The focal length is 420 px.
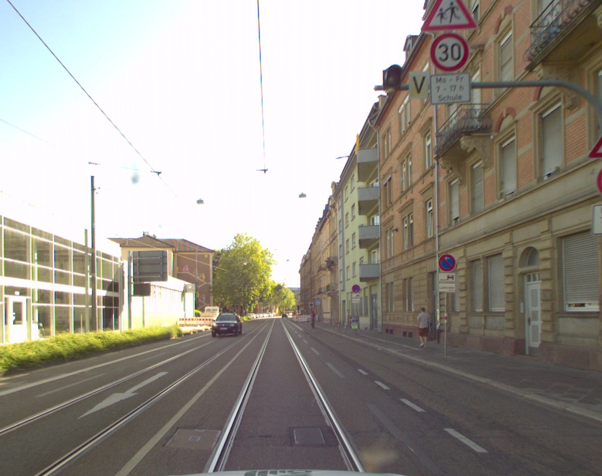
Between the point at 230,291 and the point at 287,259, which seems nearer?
the point at 287,259

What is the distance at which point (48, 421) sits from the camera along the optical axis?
5320 mm

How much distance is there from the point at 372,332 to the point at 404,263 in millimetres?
7553

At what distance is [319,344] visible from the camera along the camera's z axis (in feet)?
66.2

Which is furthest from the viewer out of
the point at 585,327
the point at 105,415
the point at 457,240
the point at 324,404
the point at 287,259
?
the point at 287,259

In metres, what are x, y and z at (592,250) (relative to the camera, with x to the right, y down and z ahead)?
(7.12, 0.37, 10.88)

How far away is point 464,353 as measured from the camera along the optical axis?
1458 cm

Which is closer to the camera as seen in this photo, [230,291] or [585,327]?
[585,327]

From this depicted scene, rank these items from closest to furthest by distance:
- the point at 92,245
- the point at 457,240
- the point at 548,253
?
the point at 548,253
the point at 457,240
the point at 92,245

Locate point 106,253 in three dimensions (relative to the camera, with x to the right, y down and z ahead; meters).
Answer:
(-14.33, 1.07, 29.87)

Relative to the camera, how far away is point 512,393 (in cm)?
792

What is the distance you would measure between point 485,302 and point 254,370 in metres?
9.29

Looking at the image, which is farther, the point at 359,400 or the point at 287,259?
the point at 287,259

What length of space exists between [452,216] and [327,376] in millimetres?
11905

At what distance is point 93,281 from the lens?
26.6 metres

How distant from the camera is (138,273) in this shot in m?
34.0

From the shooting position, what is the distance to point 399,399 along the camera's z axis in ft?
23.7

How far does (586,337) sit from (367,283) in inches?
962

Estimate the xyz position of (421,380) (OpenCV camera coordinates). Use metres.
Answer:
(2.70, 3.18, 9.23)

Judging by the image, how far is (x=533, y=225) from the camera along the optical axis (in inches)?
508

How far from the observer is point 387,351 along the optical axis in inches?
665

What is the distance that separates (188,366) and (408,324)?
15639mm

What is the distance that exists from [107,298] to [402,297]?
22398 millimetres
